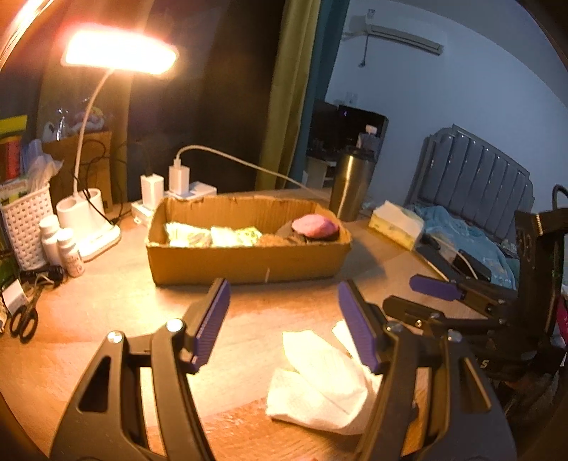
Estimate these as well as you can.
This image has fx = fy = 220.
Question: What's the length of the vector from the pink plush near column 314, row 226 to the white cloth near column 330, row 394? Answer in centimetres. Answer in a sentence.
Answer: Going straight from the pink plush near column 314, row 226 to the white cloth near column 330, row 394 covers 21.2 centimetres.

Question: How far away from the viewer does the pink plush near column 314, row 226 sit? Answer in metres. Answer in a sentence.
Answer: Looking through the camera, the pink plush near column 314, row 226 is about 0.297 metres away.

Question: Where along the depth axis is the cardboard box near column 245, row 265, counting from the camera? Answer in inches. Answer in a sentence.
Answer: The cardboard box near column 245, row 265 appears at a camera distance of 9.6 inches.

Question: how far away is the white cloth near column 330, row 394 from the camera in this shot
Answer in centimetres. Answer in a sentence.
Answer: In this image, the depth of the white cloth near column 330, row 394 is roughly 14.1 centimetres.

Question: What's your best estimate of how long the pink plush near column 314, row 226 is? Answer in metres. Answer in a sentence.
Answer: Taking its longest dimension, the pink plush near column 314, row 226 measures about 0.056 metres.

